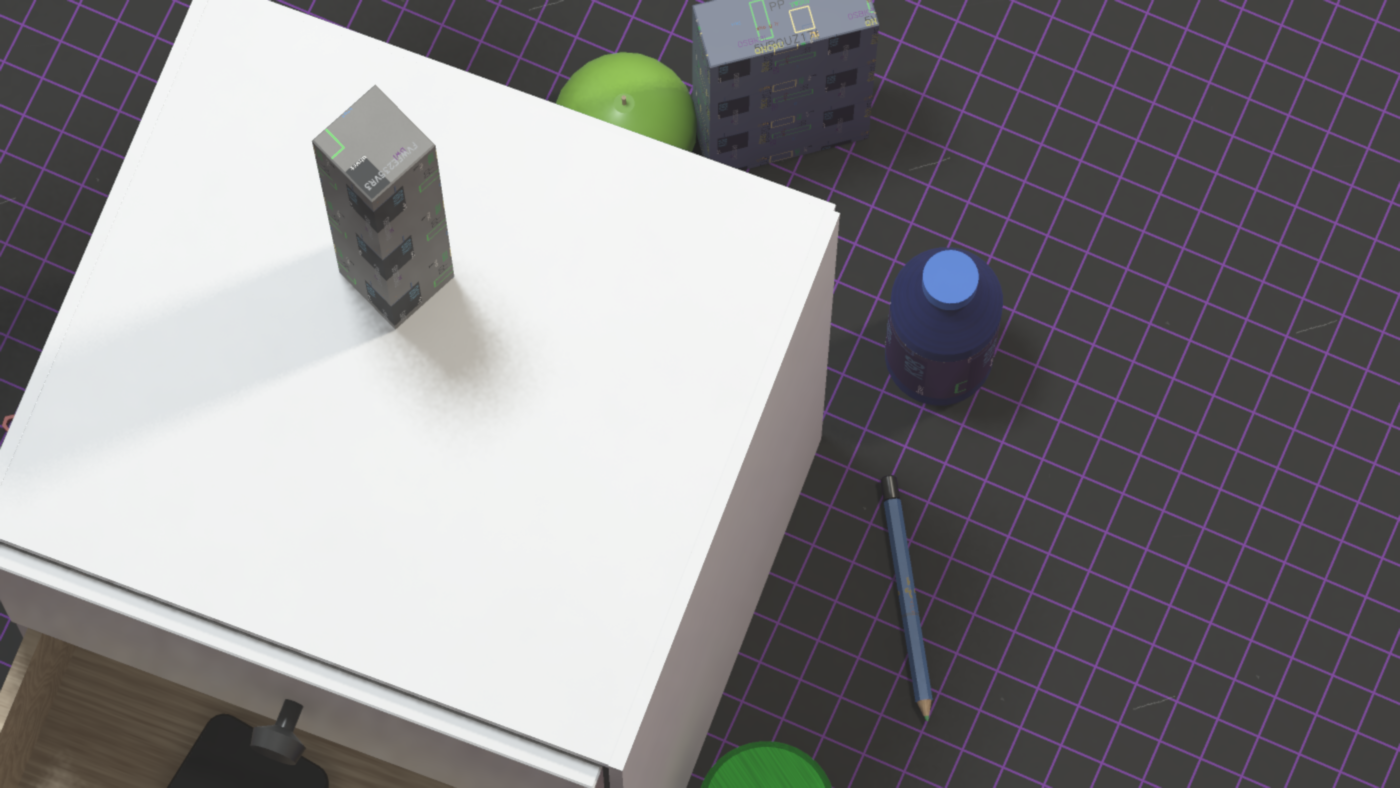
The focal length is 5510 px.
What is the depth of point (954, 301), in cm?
296.6
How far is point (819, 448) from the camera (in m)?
3.096
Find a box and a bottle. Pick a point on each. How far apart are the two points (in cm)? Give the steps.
Box: pixel (781, 77), depth ≈ 300.2 cm
Bottle: pixel (943, 326), depth ≈ 299.0 cm
Gap across the image ≈ 16.2 cm
Depth gap = 300.2 − 299.0 = 1.2 cm
Distance = √(gap across the image² + depth gap²) = √(16.2² + 1.2²) = 16.2 cm
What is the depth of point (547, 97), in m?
3.153
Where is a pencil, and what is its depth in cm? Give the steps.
Location: (906, 593)
Edge pixels: (887, 475), (927, 720)
Span in the image = √((927 − 887)² + (720 − 475)²) = 248 px
True span ≈ 14.1 cm
Depth = focal length × true span ÷ span in the image = 5510 × 14.1 ÷ 248 = 313.3 cm
